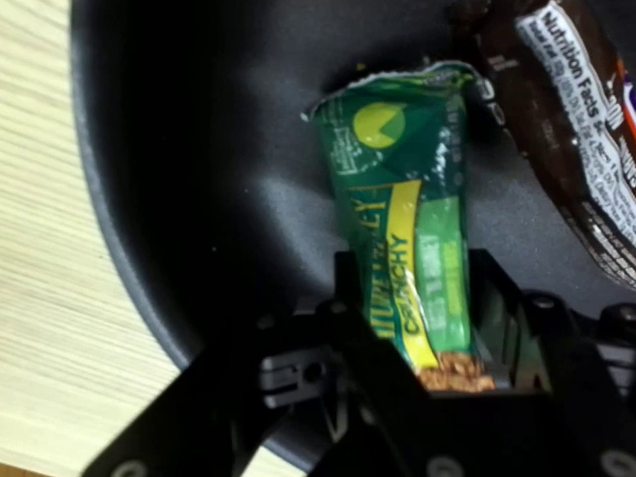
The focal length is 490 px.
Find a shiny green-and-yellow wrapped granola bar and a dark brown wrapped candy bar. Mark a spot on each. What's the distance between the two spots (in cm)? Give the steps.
Shiny green-and-yellow wrapped granola bar: pixel (395, 160), depth ≈ 13.5 cm
Dark brown wrapped candy bar: pixel (601, 154), depth ≈ 13.9 cm
Difference in the image plane ≈ 5.9 cm
Depth difference = 13.9 - 13.5 = 0.4 cm
Total distance = √(difference in the image plane² + depth difference²) = √(5.9² + 0.4²) = 5.9 cm
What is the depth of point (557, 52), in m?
0.124
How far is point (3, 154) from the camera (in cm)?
18.6
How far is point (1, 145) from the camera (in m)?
0.184
